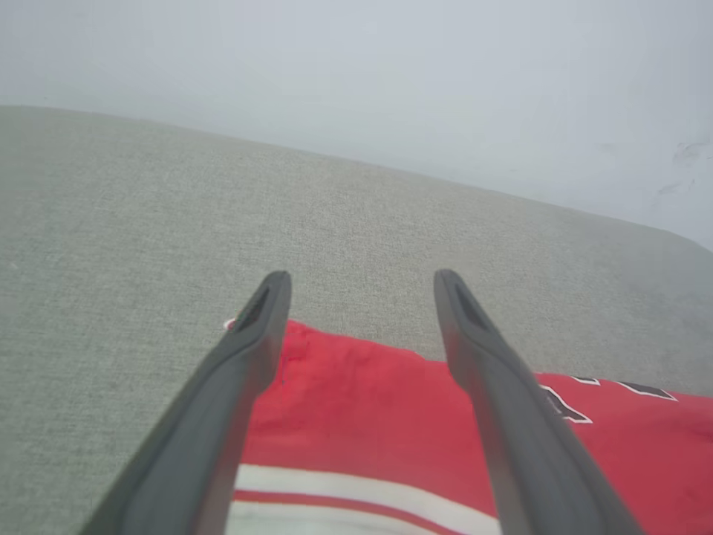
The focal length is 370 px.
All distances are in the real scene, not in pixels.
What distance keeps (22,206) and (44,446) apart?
0.19 m

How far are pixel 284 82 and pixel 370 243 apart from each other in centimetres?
37.0

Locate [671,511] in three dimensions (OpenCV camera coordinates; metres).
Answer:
(0.187, 0.147, 0.205)

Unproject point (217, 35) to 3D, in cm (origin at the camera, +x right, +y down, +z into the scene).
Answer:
(-19.5, -32.7, 50.7)

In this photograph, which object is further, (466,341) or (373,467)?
(373,467)

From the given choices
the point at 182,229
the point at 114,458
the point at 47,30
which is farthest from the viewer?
the point at 47,30

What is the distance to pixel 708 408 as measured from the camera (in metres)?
0.25

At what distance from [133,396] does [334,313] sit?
12.2 cm

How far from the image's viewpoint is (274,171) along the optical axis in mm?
391

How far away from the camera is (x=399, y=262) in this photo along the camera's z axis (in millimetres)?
310

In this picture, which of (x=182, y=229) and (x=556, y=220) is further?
(x=556, y=220)

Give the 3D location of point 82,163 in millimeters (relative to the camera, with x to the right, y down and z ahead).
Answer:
(-237, -90, 321)

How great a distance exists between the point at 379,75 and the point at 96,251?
467 mm

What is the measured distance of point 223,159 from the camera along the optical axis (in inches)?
15.10

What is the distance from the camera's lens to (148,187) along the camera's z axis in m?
0.31

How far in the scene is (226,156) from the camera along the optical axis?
0.39 m

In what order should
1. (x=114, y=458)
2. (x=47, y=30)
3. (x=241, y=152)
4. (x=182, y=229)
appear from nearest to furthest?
(x=114, y=458), (x=182, y=229), (x=241, y=152), (x=47, y=30)

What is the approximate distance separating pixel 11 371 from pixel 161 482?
0.19 metres

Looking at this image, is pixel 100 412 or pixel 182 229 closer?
pixel 100 412

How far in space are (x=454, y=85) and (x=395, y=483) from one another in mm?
573

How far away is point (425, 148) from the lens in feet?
2.09

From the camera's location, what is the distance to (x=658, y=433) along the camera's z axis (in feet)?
0.78

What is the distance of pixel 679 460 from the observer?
8.96 inches
